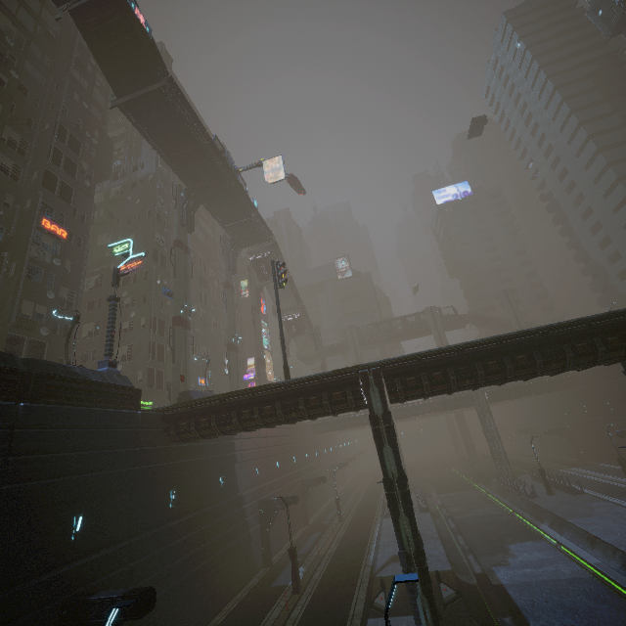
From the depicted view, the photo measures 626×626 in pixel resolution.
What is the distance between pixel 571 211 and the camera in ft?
189

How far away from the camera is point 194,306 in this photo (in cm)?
4675

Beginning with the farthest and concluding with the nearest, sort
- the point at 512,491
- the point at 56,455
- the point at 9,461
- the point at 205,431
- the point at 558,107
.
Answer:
the point at 558,107 → the point at 512,491 → the point at 205,431 → the point at 56,455 → the point at 9,461

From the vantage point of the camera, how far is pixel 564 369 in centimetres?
1534

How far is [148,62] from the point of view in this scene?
25.5 meters

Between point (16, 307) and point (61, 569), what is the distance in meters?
17.5

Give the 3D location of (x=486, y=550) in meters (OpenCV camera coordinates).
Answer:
(13.78, 18.83, 24.84)

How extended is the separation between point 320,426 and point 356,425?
5.79 meters

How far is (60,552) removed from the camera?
39.7 ft

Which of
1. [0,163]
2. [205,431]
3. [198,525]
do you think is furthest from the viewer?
[0,163]

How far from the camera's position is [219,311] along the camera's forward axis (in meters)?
54.1

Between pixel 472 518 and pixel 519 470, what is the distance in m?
21.2

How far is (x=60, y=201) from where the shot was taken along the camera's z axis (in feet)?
88.8

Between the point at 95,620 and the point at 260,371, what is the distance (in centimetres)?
3681

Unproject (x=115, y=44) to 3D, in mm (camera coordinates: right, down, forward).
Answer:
(-15614, -21271, 24797)

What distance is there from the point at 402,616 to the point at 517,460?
2172 inches

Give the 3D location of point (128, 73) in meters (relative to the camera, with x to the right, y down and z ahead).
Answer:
(-15.25, -19.78, 25.89)

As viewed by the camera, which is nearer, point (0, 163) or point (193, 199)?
point (0, 163)

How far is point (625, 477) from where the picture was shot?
1348 inches

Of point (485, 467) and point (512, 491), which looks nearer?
point (512, 491)

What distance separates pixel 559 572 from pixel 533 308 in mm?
65334

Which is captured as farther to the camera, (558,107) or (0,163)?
(558,107)

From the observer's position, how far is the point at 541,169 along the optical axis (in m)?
63.0
